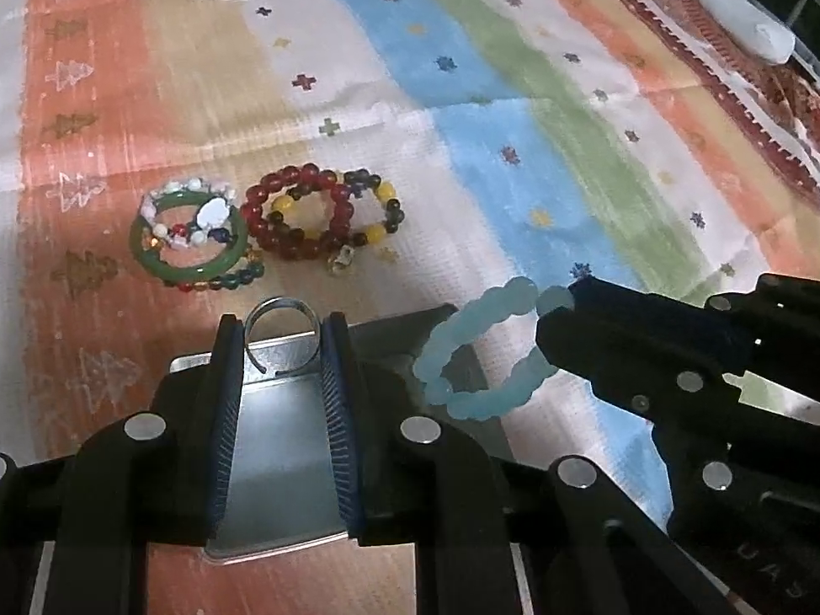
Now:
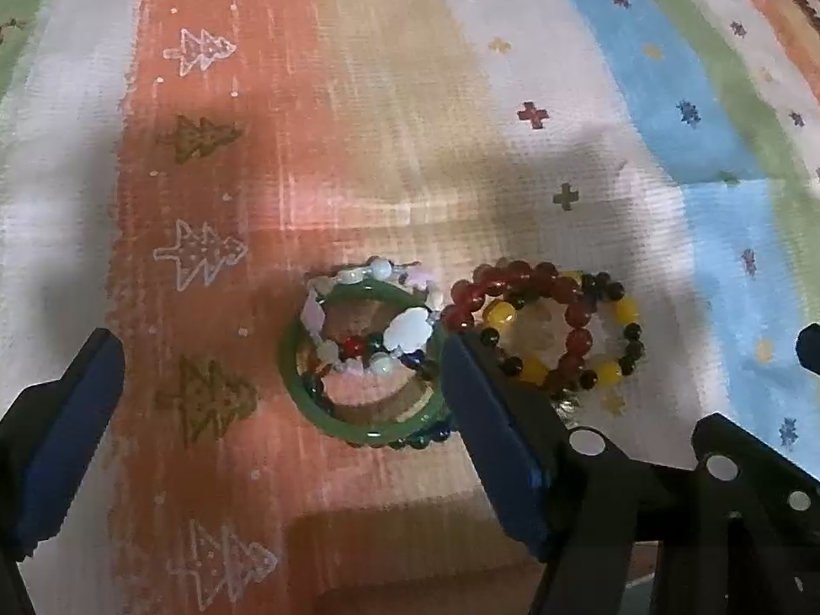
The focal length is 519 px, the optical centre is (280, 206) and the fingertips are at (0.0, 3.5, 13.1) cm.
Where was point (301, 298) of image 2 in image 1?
[141, 204]
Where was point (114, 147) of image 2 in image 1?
[16, 137]
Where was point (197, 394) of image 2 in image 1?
[79, 270]
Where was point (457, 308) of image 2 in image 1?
[251, 203]
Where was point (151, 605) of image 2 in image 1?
[57, 414]
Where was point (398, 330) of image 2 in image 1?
[206, 213]
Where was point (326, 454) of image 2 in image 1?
[168, 297]
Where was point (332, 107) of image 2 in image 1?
[159, 96]
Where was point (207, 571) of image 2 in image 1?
[94, 383]
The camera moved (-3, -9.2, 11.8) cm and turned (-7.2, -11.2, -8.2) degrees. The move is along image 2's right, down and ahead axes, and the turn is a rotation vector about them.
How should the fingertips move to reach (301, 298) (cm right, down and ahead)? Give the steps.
Same point in image 1: (141, 204)
Lens distortion: small
Without the rotation = (141, 204) rotated by (7.2, 11.2, 8.2) degrees = (251, 127)
Parallax in y = 127 - 298 = -171 px
Pixels from centre = 127 - 206 = -79 px
Depth = (focal length · move down - pixels from centre · move ahead) / parallax = (519 · (-9.2) - (-79) · 11.8) / (-171) = (-4774.8 - (-932.2)) / (-171) = -3842.6 / (-171) = 22.5 cm
Right of the camera = (x - centre x) · depth / focal length = (301 - 280) · 22.5 / 519 = 0.9 cm
Down from the camera = (y - centre y) · depth / focal length = (298 - 206) · 22.5 / 519 = 4.0 cm
Offset = (right, down, depth) - fingertips = (0.9, 4.0, 22.5) - (0.0, 3.5, 13.1) = (0.9, 0.5, 9.4) cm
Would closing now pinch that exact spot? no
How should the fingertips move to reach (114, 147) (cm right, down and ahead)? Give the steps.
Same point in image 1: (16, 137)
Lens distortion: too large to triangulate
Estimated depth ≈ 26.0 cm
Right of the camera ≈ -8.7 cm
Down from the camera ≈ -3.1 cm
Offset = (right, down, depth) - fingertips = (-8.7, -3.1, 26.0) - (0.0, 3.5, 13.1) = (-8.7, -6.6, 12.9) cm
Would closing now pinch that exact spot? no
